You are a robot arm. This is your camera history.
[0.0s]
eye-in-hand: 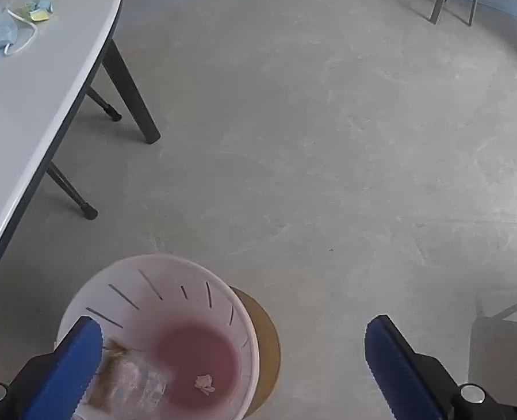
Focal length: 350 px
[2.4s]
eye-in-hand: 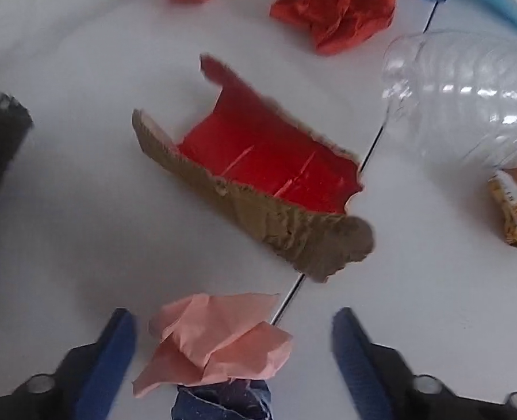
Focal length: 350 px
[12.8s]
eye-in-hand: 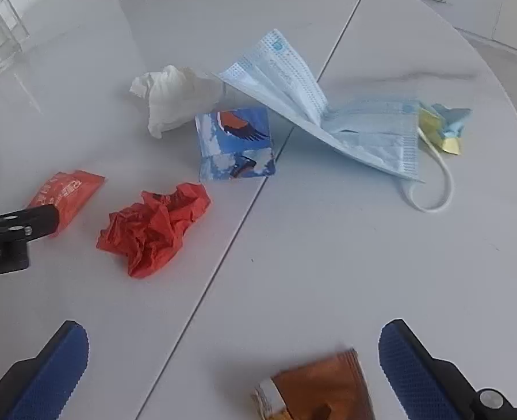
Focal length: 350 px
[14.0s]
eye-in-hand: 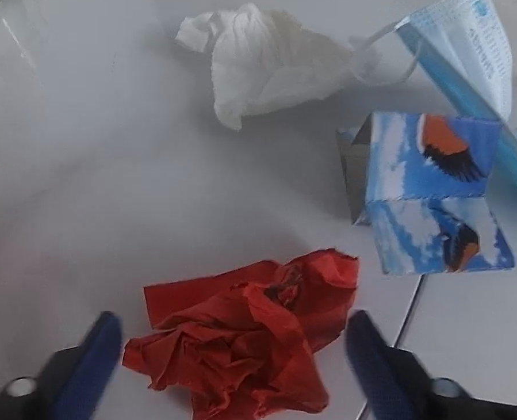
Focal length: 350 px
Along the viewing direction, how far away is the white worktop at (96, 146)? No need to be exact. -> 0.2m
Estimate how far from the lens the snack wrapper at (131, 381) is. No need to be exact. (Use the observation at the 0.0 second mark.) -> 0.5m
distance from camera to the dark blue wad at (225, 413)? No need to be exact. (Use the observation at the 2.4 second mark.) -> 0.1m
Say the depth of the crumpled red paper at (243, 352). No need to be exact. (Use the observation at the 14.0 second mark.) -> 0.1m
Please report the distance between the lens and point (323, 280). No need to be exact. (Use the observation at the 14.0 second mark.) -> 0.1m
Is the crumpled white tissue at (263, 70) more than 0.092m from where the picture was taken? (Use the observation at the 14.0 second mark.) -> Yes
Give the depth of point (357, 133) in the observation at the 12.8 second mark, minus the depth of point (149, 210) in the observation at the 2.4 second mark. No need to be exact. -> 0.1m
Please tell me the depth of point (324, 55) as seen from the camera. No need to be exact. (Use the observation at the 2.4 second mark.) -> 0.2m
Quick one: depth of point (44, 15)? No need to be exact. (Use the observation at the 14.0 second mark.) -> 0.3m
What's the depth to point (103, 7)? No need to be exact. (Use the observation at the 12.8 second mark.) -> 0.5m
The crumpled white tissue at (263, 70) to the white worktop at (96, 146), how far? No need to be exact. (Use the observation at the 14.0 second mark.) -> 0.1m
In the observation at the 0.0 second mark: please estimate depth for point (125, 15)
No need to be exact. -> 1.6m
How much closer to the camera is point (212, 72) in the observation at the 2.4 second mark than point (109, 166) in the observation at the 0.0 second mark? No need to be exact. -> 1.0m
